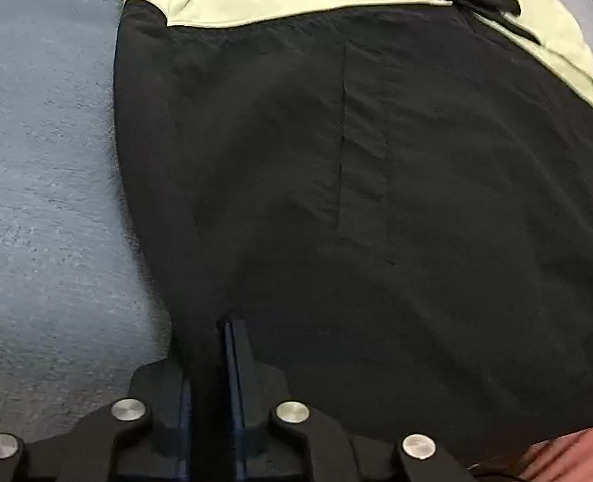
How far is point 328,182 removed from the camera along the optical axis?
164 millimetres

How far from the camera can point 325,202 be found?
0.519 feet

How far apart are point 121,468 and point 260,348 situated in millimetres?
67

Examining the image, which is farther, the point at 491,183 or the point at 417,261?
the point at 491,183

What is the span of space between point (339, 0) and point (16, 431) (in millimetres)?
283

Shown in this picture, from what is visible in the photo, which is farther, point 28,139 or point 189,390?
point 28,139

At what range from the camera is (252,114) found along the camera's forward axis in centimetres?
16.7

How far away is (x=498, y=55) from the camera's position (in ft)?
0.87

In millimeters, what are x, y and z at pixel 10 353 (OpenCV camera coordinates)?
(-86, 36, 100)

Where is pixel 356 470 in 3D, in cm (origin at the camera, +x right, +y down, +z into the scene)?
(1.3, 4.1, 6.6)

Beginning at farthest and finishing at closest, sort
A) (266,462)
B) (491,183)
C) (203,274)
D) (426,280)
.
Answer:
(491,183) > (426,280) > (203,274) > (266,462)

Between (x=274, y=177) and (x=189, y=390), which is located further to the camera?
(x=274, y=177)

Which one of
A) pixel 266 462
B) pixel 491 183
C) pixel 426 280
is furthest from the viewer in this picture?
pixel 491 183

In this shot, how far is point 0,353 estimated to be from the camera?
0.323 ft

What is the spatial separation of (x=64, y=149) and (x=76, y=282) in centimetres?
5.6

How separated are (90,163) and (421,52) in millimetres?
204

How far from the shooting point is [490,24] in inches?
12.66

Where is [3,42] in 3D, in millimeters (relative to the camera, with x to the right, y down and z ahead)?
(-144, -104, 150)

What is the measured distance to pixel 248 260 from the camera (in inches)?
5.42

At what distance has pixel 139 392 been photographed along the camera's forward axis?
0.08 metres

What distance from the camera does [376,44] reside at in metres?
0.22

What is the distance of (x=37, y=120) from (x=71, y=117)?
1.5 cm

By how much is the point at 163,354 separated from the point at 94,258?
1.56 inches
